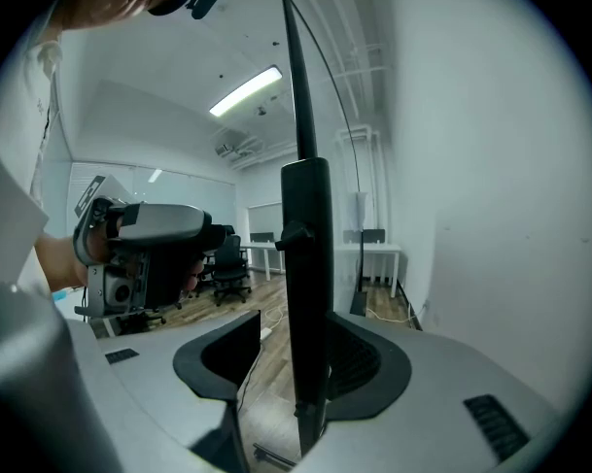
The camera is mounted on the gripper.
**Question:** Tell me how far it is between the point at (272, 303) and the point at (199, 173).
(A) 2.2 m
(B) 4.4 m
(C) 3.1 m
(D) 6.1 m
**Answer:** C

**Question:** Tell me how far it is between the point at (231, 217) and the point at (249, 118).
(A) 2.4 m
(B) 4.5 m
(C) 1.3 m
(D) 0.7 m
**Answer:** A

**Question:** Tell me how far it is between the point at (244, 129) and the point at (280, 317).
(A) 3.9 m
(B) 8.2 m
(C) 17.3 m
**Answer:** A

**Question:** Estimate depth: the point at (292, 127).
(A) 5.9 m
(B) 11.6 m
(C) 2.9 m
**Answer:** C

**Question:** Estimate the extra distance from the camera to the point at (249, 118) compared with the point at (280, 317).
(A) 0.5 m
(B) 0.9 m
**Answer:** B

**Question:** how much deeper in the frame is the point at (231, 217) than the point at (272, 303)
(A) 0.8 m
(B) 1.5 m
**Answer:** B

